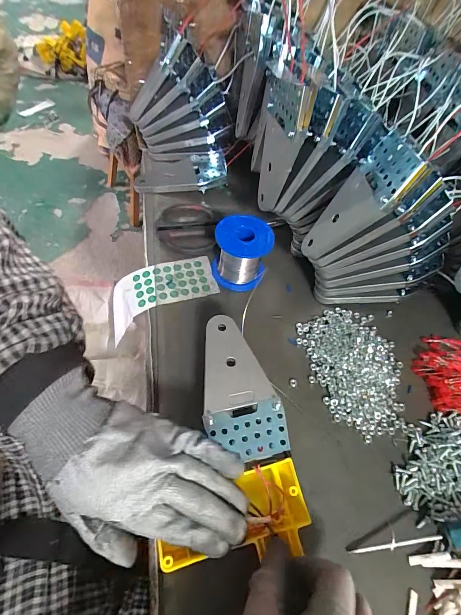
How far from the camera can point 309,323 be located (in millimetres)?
384

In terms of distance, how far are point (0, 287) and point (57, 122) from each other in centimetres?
239.4

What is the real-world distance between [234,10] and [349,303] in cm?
36.0

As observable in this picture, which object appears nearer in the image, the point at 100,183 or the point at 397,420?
the point at 397,420

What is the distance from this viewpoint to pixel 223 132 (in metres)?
0.498

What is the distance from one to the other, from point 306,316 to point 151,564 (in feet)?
0.908

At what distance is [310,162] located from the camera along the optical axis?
0.317 metres

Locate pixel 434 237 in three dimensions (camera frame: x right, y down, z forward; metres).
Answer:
(0.204, -0.070, 0.332)

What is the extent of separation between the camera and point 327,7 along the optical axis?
1.206ft

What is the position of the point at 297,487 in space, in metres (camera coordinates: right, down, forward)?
(0.054, 0.146, 0.270)

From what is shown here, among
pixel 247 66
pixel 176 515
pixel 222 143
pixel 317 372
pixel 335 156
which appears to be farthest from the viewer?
pixel 222 143

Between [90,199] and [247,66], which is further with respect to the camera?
[90,199]

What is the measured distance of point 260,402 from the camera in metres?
0.294

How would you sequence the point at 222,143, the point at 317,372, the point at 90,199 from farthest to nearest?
the point at 90,199 > the point at 222,143 > the point at 317,372

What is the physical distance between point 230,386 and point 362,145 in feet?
0.826

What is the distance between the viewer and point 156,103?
47.6 cm

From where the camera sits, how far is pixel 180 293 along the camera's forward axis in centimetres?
39.7

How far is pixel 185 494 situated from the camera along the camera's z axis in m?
0.227

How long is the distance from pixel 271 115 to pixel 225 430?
29.8 centimetres

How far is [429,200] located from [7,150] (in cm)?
239.6

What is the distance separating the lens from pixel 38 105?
2196mm

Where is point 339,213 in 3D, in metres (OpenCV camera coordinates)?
(0.106, -0.091, 0.324)
